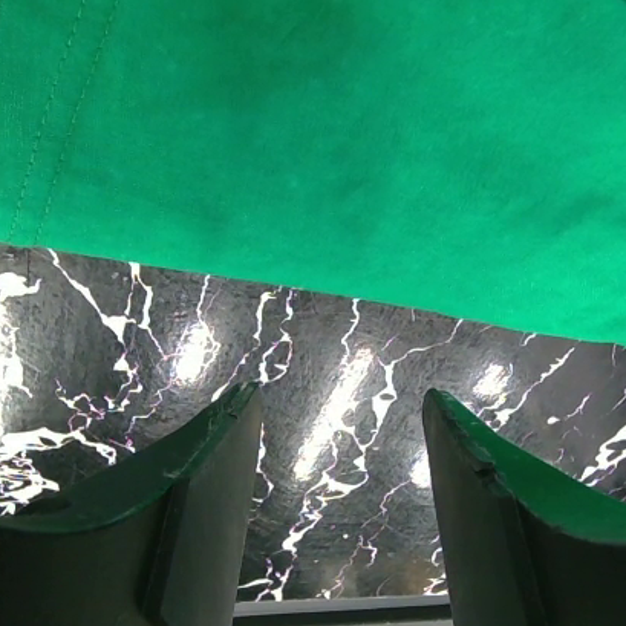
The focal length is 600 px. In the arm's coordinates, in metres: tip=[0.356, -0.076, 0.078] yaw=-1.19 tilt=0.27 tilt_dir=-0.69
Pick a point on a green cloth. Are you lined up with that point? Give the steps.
Green cloth: pixel (577, 143)
Going straight down, the gripper lands at: (305, 275)
Offset right in the image ≈ 0.081 m
Offset up in the image ≈ 0.038 m
Image right, in the arm's axes = (cos(yaw), sin(yaw)) = (cos(-1.19), sin(-1.19)) = (0.372, -0.928)
Image up, in the arm's axes = (-sin(yaw), cos(yaw)) = (0.928, 0.372)
Move = offset right × image right + offset up × image up = 0.081 × (0.372, -0.928) + 0.038 × (0.928, 0.372) = (0.065, -0.061) m
Goal = tip + move = (0.356, -0.076) + (0.065, -0.061) = (0.421, -0.137) m
Distance to move = √(0.065² + (-0.061)²) = 0.089 m
Lined up (within 0.02 m)? 0.089 ≥ 0.02, so no
